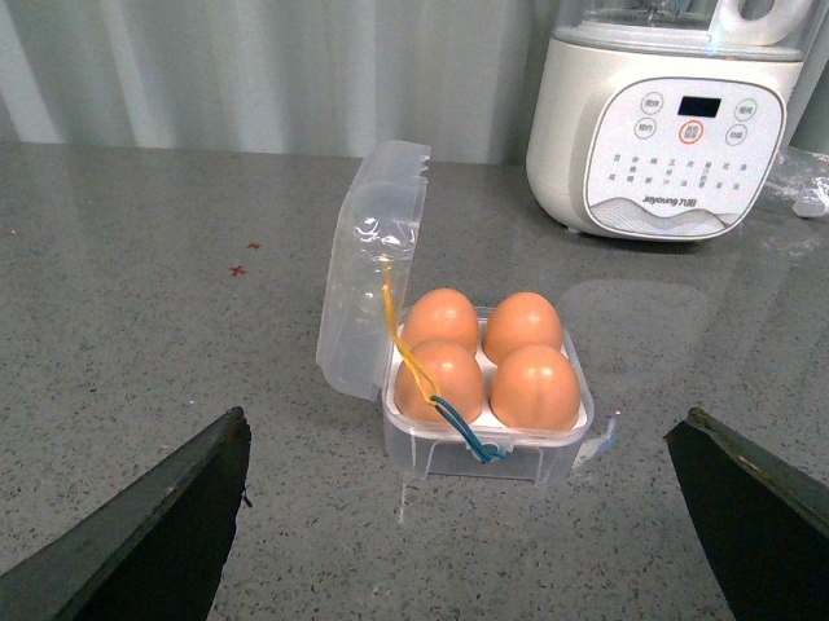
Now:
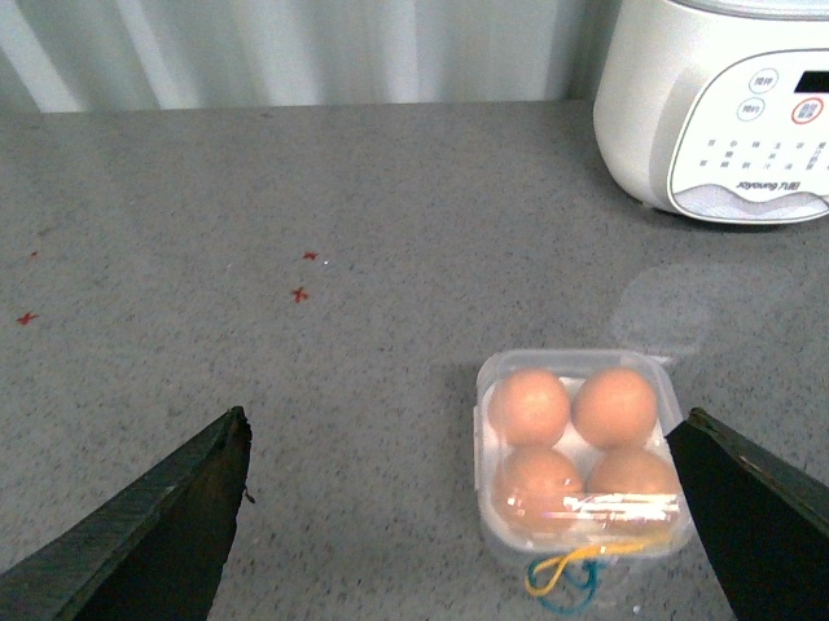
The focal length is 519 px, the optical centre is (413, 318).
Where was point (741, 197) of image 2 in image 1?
[648, 211]
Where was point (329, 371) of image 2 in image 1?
[254, 324]
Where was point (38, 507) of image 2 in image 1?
out of view
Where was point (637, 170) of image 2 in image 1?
[560, 192]
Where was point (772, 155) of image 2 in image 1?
[669, 172]
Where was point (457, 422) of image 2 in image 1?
hidden
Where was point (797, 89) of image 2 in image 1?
[680, 112]
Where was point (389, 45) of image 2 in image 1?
[351, 104]
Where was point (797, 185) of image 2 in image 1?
[694, 202]
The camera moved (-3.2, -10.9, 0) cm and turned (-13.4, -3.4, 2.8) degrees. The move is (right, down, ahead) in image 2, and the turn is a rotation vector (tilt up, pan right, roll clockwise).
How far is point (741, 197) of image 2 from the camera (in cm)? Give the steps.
Same point in image 1: (648, 211)
Lens distortion: small
With the camera's turn undone = (648, 211) rotated by (13.4, 3.4, -2.8) degrees = (699, 56)
Parallax in y = 56 - 197 = -141 px
Pixels from centre = 56 - 318 = -262 px
Depth = (focal length * move down - pixels from centre * move ahead) / parallax = (519 * (-10.9) - (-262) * 0) / (-141) = (-5657.1 - 0) / (-141) = -5657.1 / (-141) = 40.1 cm
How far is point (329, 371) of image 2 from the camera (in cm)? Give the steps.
Same point in image 1: (254, 324)
Lens distortion: small
With the camera's turn undone = (254, 324) rotated by (13.4, 3.4, -2.8) degrees = (281, 209)
Parallax in y = 209 - 371 = -162 px
Pixels from centre = 209 - 318 = -109 px
Depth = (focal length * move down - pixels from centre * move ahead) / parallax = (519 * (-10.9) - (-109) * 0) / (-162) = (-5657.1 - 0) / (-162) = -5657.1 / (-162) = 34.9 cm
